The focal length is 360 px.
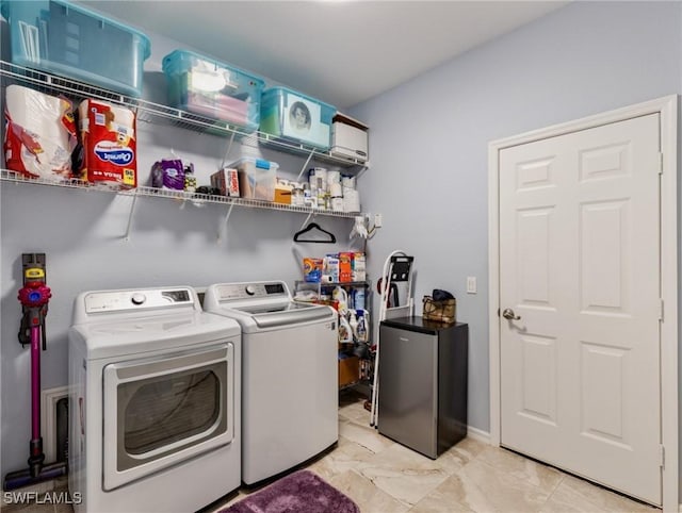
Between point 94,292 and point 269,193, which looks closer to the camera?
point 94,292

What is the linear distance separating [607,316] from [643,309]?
0.53ft

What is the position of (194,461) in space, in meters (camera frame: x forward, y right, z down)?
(1.71, -0.70, 0.98)

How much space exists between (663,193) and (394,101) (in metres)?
2.00

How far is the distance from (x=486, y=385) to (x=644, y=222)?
136cm

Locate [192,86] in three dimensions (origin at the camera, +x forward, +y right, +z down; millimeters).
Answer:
(2131, -883, -1009)

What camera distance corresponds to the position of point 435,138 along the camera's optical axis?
278 cm

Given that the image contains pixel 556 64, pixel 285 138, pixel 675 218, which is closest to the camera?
pixel 675 218

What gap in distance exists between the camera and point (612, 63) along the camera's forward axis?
194 cm

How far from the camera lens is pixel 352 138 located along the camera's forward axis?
312cm

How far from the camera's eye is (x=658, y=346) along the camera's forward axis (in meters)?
1.81

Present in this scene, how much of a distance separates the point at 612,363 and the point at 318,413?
168 centimetres

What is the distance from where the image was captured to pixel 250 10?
213 centimetres

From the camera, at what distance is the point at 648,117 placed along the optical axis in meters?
1.82

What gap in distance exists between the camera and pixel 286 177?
3.03m

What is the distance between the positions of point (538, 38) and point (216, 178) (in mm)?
2225

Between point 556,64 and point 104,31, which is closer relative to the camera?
point 104,31

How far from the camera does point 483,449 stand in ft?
7.78

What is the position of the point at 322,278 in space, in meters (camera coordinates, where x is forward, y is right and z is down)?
(2.94, -0.15, 0.18)

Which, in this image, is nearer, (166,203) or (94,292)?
(94,292)

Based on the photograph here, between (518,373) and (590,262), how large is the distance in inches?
32.6

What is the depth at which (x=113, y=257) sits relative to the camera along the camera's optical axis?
2.16 metres

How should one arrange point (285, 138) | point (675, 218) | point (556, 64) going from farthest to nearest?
point (285, 138) → point (556, 64) → point (675, 218)
